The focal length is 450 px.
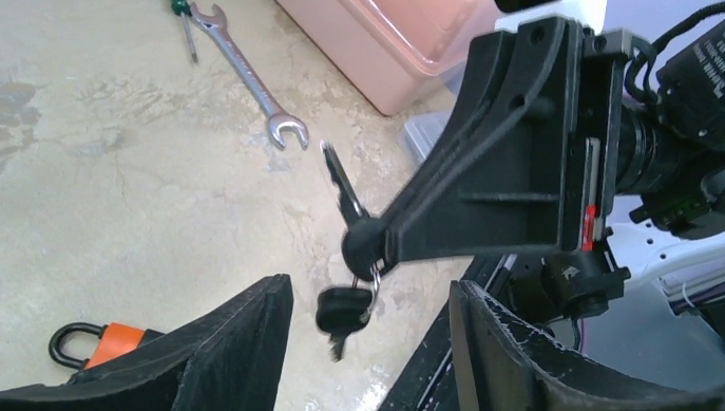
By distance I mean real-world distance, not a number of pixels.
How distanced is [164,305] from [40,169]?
0.511 feet

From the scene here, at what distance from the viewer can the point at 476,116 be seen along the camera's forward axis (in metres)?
0.20

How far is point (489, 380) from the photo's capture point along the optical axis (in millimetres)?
87

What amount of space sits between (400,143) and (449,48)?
14.6 cm

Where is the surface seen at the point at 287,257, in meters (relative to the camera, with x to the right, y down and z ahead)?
(-0.075, 0.052, 0.462)

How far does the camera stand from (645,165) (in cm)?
22.9

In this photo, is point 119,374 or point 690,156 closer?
point 119,374

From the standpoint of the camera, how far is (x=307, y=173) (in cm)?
52.5

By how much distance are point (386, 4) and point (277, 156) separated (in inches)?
8.62

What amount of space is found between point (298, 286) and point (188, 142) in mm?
186

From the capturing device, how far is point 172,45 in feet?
1.73

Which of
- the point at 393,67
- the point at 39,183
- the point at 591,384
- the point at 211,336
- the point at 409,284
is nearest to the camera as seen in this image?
the point at 591,384

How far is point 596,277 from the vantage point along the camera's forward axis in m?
0.44

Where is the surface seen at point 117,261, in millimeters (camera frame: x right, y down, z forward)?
(-204, 47, 390)

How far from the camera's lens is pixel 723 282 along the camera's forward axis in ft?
2.15

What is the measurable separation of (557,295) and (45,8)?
60.2cm

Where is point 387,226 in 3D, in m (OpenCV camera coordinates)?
(0.009, 0.008, 0.166)

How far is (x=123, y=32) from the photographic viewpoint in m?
0.51

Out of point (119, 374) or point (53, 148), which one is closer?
point (119, 374)

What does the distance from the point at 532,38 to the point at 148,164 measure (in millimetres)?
376

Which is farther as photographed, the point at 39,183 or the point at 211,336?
the point at 39,183

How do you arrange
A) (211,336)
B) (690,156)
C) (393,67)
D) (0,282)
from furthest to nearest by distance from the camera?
(393,67), (0,282), (690,156), (211,336)

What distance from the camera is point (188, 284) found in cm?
40.6
